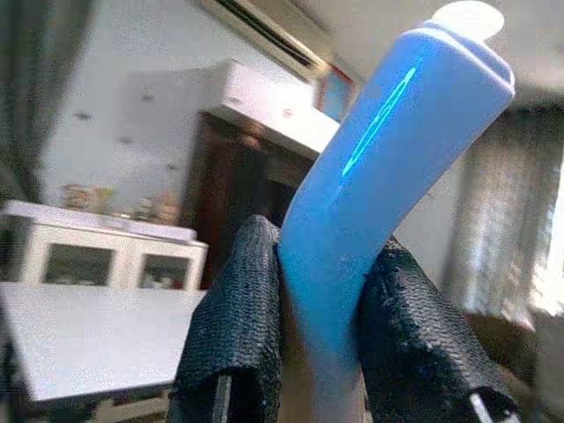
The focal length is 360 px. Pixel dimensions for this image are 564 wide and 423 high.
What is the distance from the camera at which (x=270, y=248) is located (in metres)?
0.081

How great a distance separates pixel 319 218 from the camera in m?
0.072

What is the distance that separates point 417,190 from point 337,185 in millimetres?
17

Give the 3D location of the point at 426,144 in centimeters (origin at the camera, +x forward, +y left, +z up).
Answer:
(6.9, -2.8, 1.2)

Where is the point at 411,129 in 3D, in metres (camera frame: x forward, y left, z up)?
(0.068, -0.025, 0.015)

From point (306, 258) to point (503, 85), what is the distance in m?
0.051

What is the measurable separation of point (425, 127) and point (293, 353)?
0.053m

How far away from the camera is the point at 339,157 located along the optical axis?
0.237 feet

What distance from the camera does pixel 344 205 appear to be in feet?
0.231

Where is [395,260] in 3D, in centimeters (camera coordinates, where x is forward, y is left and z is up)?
(7.5, -2.4, -1.1)

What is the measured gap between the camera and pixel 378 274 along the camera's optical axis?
7.2 cm

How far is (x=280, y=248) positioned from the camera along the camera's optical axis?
0.080 meters

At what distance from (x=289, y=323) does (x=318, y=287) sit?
0.010 metres

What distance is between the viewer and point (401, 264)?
7.4 centimetres

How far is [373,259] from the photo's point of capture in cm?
7.4

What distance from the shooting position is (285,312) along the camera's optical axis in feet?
0.251
